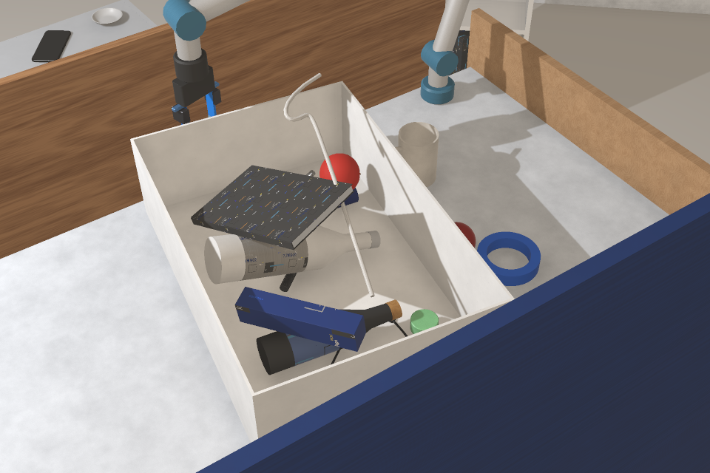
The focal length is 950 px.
Is the mug at <422, 154> less than 4 meters from the camera? Write 1 for yes and 0 for no.
Answer:
1
Is the spot at pixel <368, 94> less than 1 meter from the camera? Write 1 for yes and 0 for no.
Answer:
0
Is the spot at pixel <281, 165> less than 1.2 meters from the camera? Write 1 for yes and 0 for no.
Answer:
0
Is the box at <301, 318> less than 3 meters from the camera? Write 1 for yes and 0 for no.
Answer:
1
Is the spot at pixel <436, 76> less than 3.5 meters from the camera? Write 1 for yes and 0 for no.
Answer:
1
Is the spot at pixel <569, 138> less than 5 meters from the camera? Write 1 for yes and 0 for no.
Answer:
1
From the camera's point of view, which is nearer: the spot at pixel <588, 224> or the spot at pixel <335, 446>?
Answer:
spot at pixel <335, 446>
